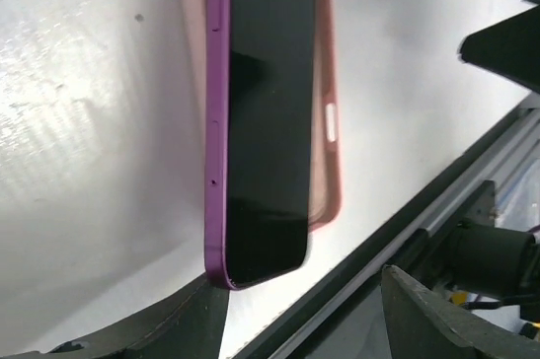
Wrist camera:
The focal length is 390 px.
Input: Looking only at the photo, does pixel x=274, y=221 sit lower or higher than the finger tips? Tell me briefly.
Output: In the photo, pixel x=274, y=221 appears higher than the finger tips.
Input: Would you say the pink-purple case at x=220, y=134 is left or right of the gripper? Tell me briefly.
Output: From what I can see, left.
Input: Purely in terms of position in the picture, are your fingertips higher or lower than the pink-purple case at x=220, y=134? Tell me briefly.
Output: The fingertips are lower in the picture.
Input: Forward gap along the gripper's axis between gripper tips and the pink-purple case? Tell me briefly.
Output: Around 0.8 inches forward.
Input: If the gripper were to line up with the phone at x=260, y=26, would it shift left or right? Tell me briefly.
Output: Easy: left.
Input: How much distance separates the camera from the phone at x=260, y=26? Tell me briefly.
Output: 5.4 inches from the camera.
